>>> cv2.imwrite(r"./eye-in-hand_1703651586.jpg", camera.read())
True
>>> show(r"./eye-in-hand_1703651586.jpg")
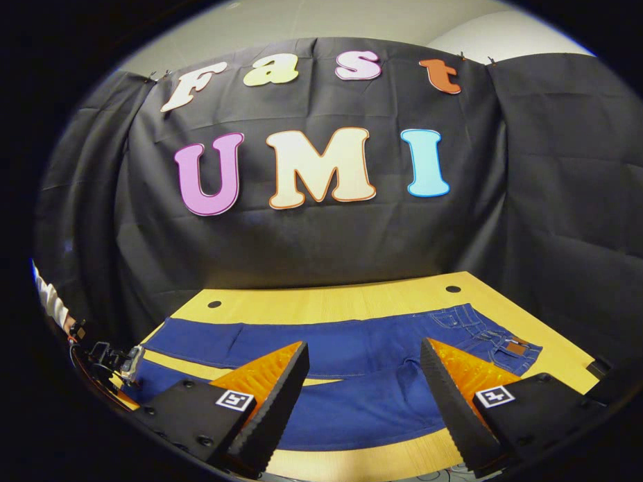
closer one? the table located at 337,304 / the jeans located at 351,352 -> The jeans.
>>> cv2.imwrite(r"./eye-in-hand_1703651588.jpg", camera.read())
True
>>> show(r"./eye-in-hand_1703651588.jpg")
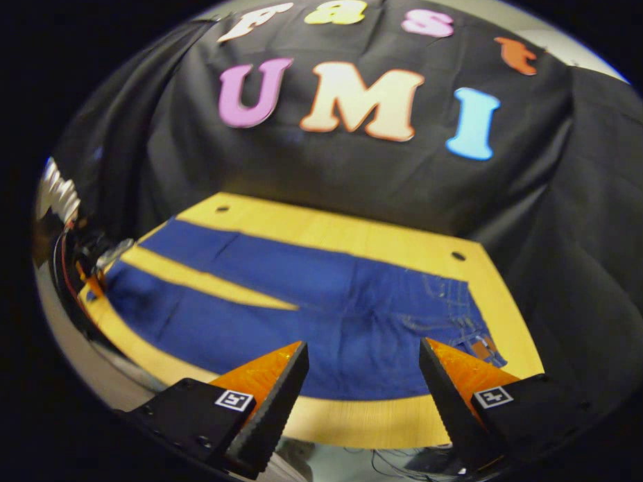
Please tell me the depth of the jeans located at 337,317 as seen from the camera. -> 36.0 cm.
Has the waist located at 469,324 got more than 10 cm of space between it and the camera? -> Yes.
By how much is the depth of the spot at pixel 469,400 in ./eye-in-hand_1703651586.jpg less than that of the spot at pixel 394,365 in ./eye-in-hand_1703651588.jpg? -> 22.5 cm.
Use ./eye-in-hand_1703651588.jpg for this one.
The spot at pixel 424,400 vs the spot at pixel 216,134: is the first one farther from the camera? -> No.
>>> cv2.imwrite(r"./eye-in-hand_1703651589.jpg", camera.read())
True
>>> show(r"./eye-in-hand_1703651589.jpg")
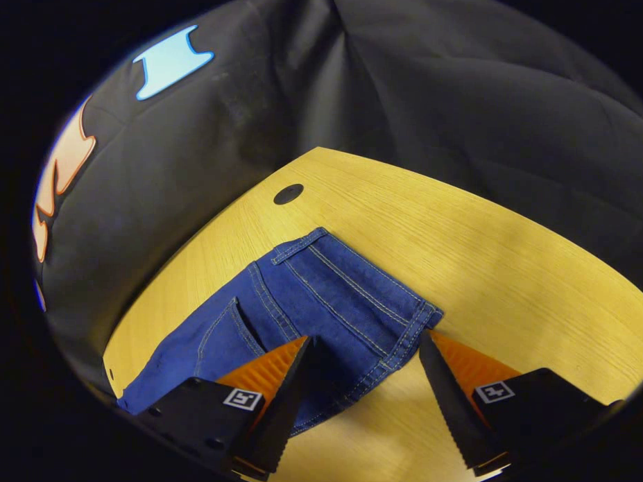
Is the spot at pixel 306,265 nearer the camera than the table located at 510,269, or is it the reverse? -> The table located at 510,269.
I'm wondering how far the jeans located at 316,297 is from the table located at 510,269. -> 14.8 cm.
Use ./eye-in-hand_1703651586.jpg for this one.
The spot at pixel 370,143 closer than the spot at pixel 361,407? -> No.
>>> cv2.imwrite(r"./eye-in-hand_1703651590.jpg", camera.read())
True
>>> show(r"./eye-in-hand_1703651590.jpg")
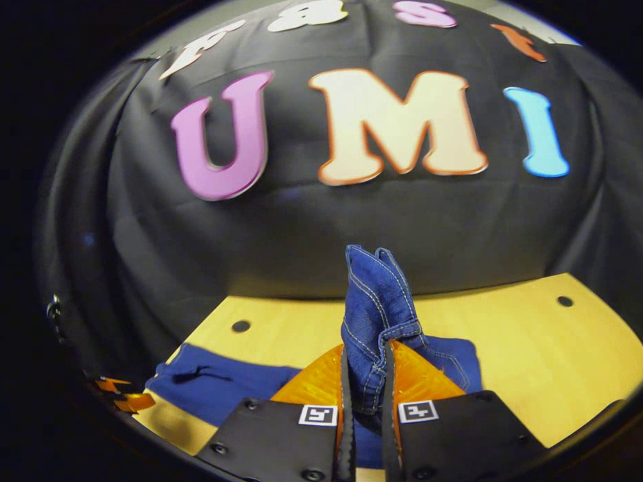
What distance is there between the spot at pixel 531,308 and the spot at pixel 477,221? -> 20.5 cm.
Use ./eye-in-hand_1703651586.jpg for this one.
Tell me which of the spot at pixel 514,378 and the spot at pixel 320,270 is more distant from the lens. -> The spot at pixel 320,270.
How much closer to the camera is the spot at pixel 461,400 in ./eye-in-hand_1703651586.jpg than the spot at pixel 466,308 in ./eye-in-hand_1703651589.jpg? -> 6.0 cm.
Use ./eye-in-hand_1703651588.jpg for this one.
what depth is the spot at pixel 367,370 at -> 26.9 cm.
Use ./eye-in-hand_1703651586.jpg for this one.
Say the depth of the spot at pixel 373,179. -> 66.5 cm.
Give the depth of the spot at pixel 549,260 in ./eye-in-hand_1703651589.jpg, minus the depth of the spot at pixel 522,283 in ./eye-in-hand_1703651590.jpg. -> -20.3 cm.
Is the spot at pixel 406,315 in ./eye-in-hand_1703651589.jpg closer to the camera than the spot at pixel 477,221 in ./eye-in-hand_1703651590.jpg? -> Yes.
